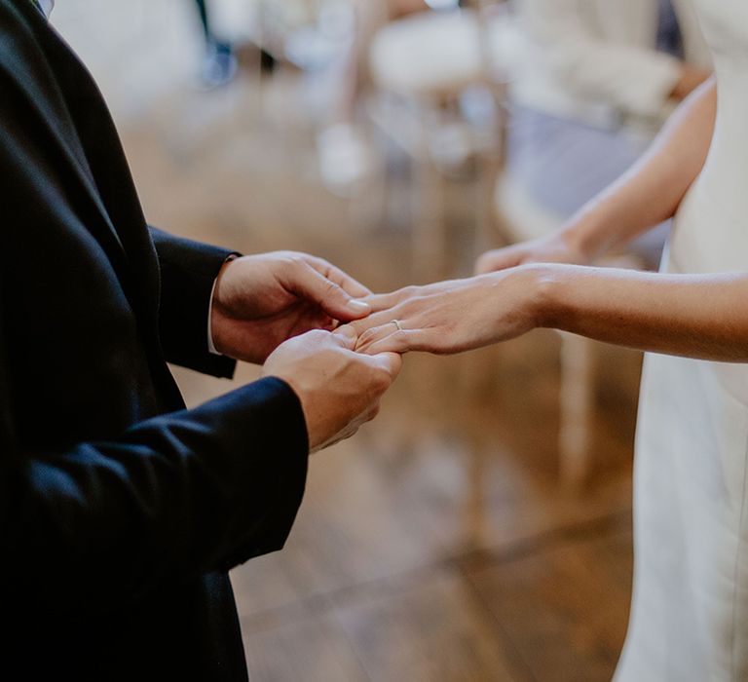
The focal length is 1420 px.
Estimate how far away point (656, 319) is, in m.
1.029
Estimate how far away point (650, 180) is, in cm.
118.8
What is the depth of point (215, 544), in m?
0.893
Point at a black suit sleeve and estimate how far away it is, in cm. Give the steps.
Pixel: (188, 302)
Edges: (180, 238), (198, 370)
Size in the image = sqrt((198 - 180)^2 + (370 - 238)^2) = 133 px
Physical size: about 10.5 cm
Distance = focal length * physical size / size in the image = 1420 * 10.5 / 133 = 112.1 cm
